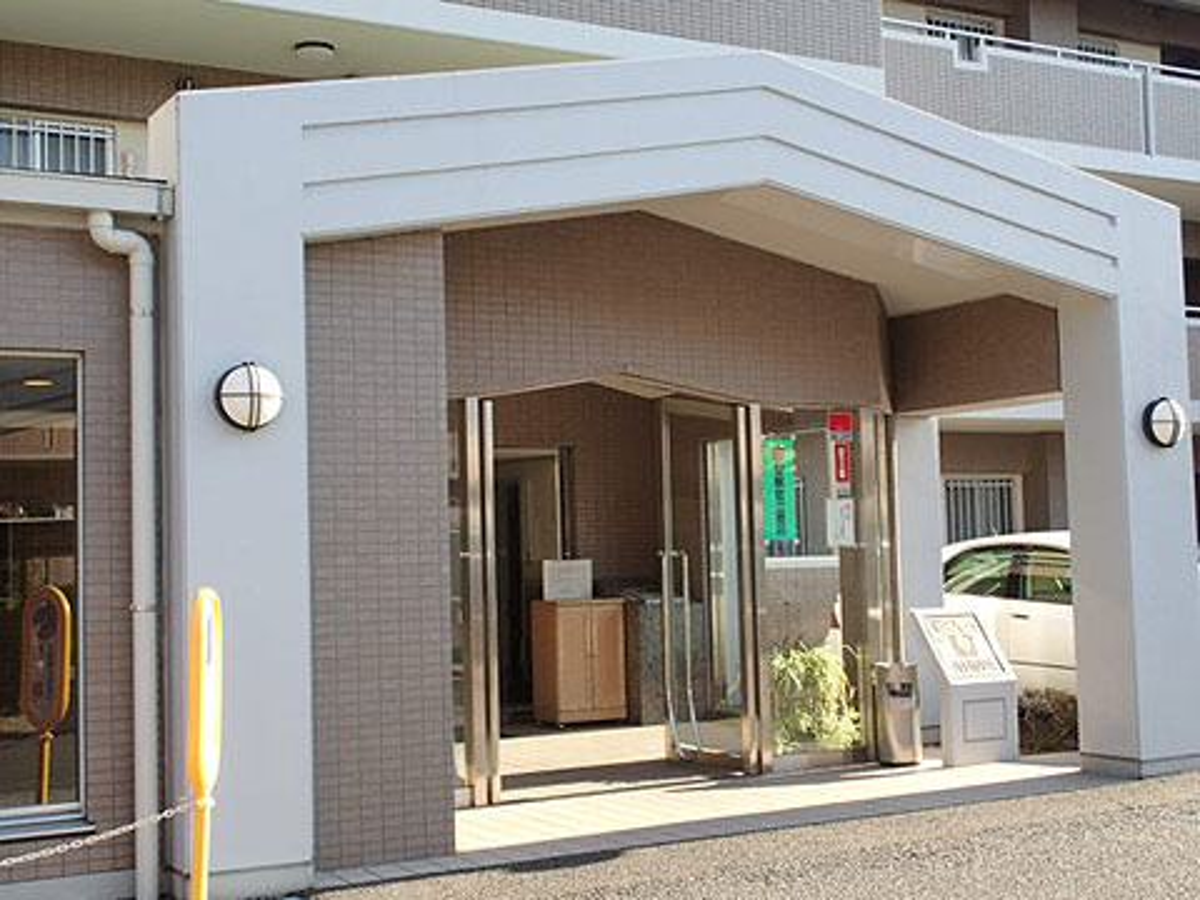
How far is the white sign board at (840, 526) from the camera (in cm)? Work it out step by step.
Edges: (838, 497), (838, 547)
True size ≈ 30.6 cm
Apparent size = 547 - 497 = 50 px
Focal length ≈ 1660 px
Depth = focal length · true size / apparent size = 1660 · 30.6 / 50 = 1015.9 cm
